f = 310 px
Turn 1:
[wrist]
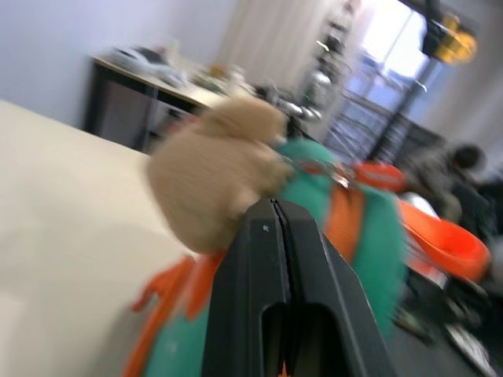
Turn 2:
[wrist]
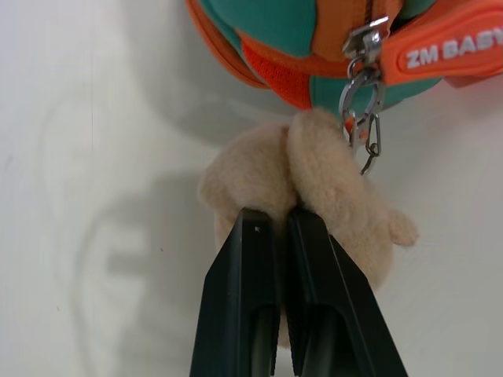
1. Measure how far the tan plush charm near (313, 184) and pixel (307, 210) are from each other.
0.3 inches.
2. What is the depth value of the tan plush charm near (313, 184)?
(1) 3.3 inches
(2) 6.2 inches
1
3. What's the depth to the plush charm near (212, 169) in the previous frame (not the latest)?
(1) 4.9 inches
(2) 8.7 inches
1
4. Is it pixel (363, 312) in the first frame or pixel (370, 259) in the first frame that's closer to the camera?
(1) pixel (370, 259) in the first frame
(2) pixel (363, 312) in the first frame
2
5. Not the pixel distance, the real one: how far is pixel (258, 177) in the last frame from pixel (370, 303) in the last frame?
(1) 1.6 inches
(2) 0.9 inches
1
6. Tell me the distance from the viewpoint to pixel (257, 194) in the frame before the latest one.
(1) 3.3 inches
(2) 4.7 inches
2
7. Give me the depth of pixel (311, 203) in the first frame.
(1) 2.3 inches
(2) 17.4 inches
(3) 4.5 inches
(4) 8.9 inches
3
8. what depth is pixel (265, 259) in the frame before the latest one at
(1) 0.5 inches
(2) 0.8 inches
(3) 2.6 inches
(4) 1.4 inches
3
